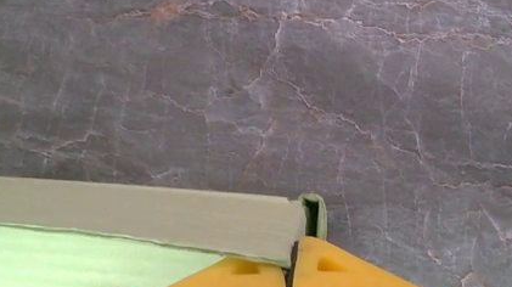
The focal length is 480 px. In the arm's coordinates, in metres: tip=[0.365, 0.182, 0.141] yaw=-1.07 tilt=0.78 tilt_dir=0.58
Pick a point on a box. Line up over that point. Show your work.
Box: pixel (82, 251)
Going straight down, the gripper lands at: (315, 254)
Gap right in the image ≈ -0.050 m
Gap up in the image ≈ 0.002 m
Image right, in the arm's axes = (cos(yaw), sin(yaw)) = (cos(-1.07), sin(-1.07)) = (0.480, -0.877)
Image up, in the arm's axes = (-sin(yaw), cos(yaw)) = (0.877, 0.480)
Move = gap right × image right + gap up × image up = -0.050 × (0.480, -0.877) + 0.002 × (0.877, 0.480) = (-0.022, 0.045) m
New position = tip + move = (0.365, 0.182) + (-0.022, 0.045) = (0.343, 0.227) m
Length of the move = √((-0.022)² + 0.045²) = 0.050 m
Already lined up (within 0.02 m)? 0.050 ≥ 0.02, so no
